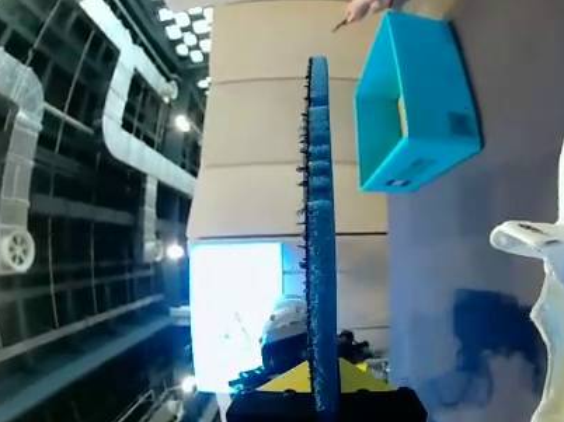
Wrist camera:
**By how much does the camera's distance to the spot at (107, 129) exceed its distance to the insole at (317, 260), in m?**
4.56 m

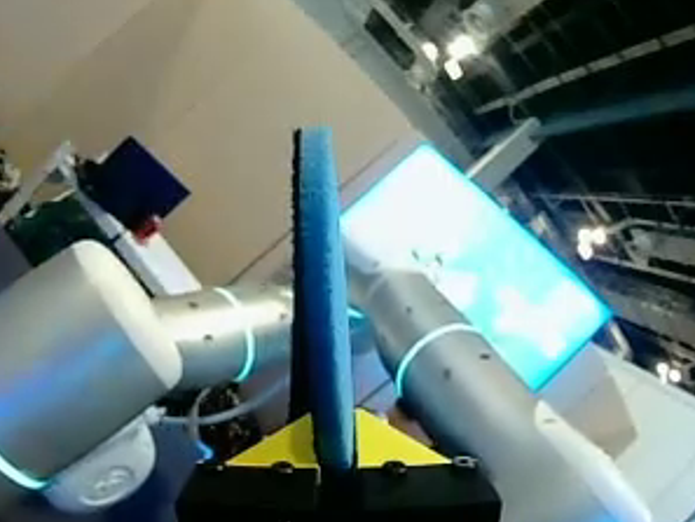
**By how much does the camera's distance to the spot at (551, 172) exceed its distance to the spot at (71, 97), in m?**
5.96 m

